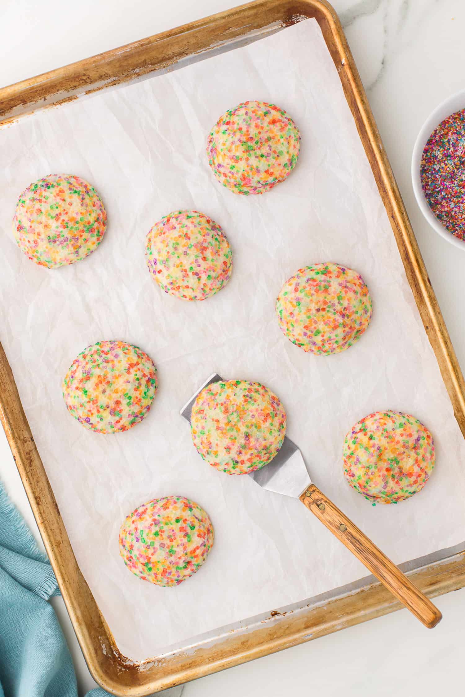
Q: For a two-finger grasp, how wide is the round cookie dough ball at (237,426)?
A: 66 mm
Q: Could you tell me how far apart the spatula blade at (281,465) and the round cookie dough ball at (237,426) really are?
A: 45 mm
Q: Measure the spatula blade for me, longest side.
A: 103 mm
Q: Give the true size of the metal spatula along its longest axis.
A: 221 mm
